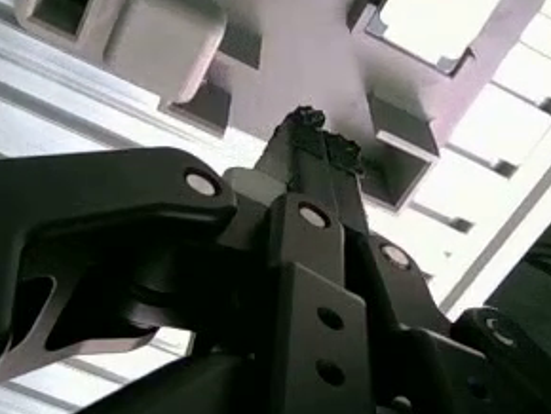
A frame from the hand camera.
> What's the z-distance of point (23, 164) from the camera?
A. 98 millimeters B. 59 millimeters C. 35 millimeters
A
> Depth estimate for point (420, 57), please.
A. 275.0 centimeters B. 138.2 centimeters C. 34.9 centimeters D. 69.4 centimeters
C
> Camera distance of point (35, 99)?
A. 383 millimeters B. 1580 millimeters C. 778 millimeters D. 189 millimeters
A
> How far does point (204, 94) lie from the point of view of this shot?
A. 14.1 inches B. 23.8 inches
A
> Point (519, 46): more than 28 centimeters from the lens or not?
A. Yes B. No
A
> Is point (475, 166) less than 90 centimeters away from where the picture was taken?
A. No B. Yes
B
